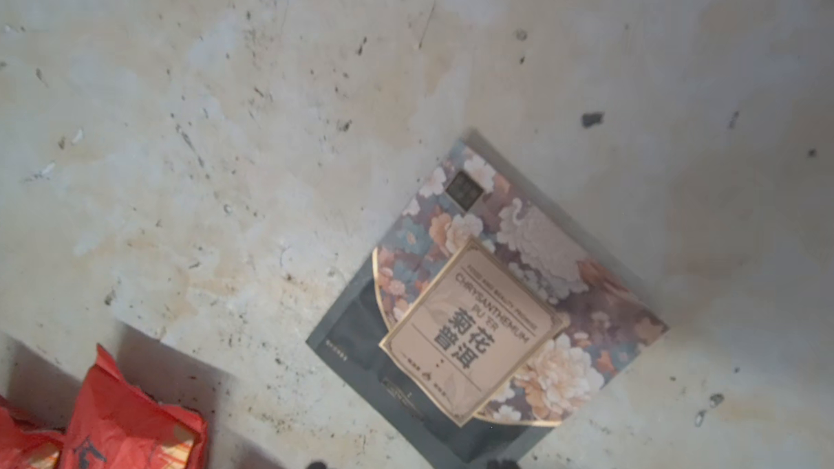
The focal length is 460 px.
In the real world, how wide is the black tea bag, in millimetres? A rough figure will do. 87 millimetres
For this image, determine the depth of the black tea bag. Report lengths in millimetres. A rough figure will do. 149 millimetres
